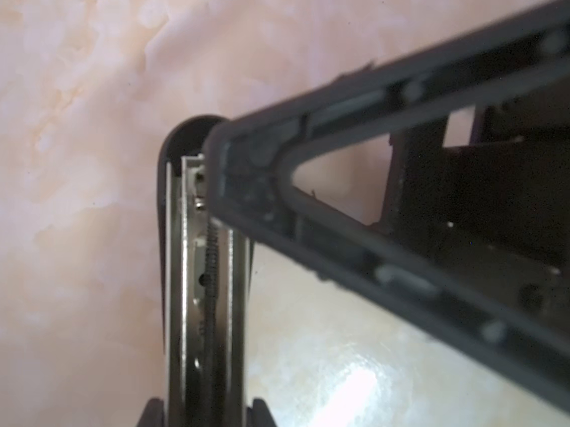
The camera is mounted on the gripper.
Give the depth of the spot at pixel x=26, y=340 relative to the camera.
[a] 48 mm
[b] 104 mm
b
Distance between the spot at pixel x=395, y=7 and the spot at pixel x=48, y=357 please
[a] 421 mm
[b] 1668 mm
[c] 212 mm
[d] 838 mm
c
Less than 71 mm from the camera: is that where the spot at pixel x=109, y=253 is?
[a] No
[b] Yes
a
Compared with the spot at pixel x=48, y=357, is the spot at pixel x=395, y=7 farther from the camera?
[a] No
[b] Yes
b
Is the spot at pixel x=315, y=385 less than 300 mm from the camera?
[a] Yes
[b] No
a
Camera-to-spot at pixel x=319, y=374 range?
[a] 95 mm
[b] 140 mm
b
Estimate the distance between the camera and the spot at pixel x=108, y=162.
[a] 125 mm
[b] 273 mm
a
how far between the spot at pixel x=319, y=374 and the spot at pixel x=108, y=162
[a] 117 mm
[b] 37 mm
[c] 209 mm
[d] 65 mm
a
